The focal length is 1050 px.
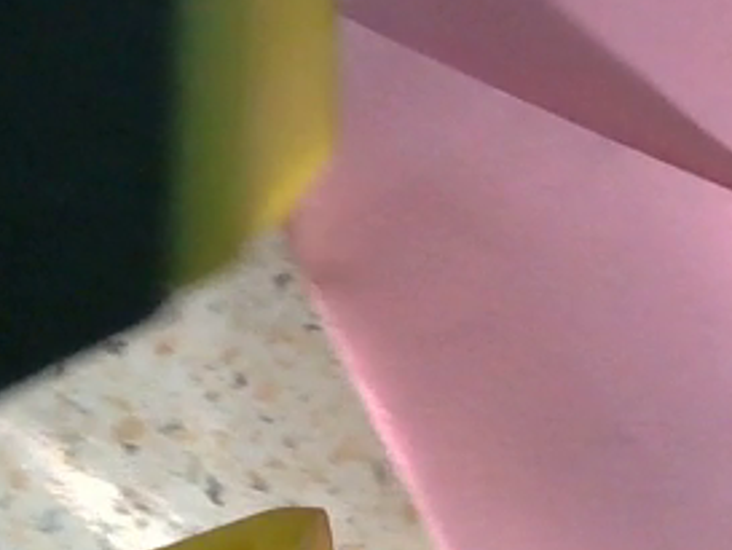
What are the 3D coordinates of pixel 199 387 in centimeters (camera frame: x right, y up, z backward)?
(-2.1, -1.4, -14.4)

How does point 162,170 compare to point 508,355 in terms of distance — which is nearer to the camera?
point 162,170

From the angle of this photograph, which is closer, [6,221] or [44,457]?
[6,221]

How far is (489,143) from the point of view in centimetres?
13.7

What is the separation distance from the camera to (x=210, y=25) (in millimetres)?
60

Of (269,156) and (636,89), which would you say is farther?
(636,89)

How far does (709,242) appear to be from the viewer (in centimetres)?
13.0

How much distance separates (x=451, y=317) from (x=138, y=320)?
8.2 centimetres

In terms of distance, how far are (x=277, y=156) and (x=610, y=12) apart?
0.08 m

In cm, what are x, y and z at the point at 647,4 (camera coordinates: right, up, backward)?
(3.7, 3.6, -13.3)

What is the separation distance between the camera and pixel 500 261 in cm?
13.6

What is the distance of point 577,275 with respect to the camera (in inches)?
5.26

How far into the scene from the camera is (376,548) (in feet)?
0.45

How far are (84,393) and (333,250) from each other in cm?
3.8

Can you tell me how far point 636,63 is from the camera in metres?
0.13

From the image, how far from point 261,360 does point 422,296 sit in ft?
0.07

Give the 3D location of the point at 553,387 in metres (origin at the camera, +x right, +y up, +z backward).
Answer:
(0.024, -0.014, -0.134)

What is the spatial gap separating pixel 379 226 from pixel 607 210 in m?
0.03

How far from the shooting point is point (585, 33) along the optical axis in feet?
0.44

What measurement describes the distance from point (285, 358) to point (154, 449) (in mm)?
21

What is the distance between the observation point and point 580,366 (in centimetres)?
13.3
